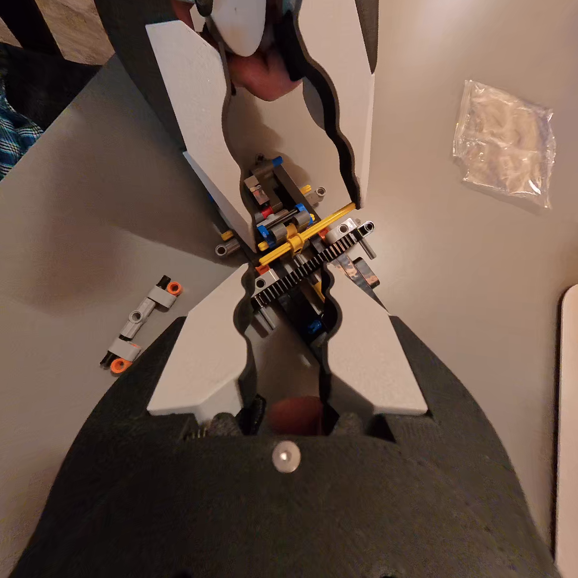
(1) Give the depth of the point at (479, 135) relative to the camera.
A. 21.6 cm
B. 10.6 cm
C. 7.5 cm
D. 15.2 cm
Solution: A
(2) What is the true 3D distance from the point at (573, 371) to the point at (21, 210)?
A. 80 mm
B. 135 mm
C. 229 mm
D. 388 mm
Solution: D
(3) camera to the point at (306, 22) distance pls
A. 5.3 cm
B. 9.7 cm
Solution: B
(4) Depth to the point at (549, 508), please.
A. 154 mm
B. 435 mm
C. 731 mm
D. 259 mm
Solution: A
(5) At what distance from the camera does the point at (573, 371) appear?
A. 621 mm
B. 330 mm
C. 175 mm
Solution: C
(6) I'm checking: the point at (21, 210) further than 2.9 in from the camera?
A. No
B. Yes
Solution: B
